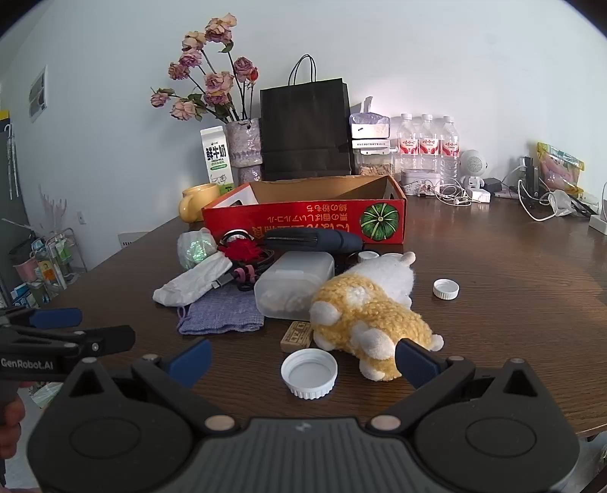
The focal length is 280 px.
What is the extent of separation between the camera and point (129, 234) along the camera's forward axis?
4.121ft

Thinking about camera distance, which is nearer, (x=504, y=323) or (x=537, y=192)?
(x=504, y=323)

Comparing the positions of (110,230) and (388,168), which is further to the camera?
(110,230)

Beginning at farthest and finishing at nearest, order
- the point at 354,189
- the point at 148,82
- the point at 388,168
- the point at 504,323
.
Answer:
the point at 148,82, the point at 388,168, the point at 354,189, the point at 504,323

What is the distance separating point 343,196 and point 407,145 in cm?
29.6

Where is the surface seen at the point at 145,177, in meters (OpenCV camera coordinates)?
(-0.712, -0.432, 1.070)

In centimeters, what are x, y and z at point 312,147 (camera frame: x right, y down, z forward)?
(2.2, -35.4, 73.7)

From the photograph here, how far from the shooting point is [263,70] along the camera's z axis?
28.90 inches

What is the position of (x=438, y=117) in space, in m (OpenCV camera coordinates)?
(0.393, -0.456, 0.666)

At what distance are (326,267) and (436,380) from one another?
8.53 inches

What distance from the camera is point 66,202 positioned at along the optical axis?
1319 mm

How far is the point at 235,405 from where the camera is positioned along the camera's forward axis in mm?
193

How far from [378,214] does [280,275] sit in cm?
20.8

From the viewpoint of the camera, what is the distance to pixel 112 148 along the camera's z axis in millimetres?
1039

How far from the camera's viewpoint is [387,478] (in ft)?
0.13

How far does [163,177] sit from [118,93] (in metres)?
0.52

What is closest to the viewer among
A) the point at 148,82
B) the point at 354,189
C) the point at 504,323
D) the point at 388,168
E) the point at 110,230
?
the point at 504,323

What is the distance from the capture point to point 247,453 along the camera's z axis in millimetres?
45

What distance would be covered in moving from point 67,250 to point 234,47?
1512 millimetres

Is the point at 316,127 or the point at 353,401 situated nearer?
the point at 353,401

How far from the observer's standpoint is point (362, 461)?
4.3 centimetres

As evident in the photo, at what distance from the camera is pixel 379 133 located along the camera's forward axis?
0.65 meters
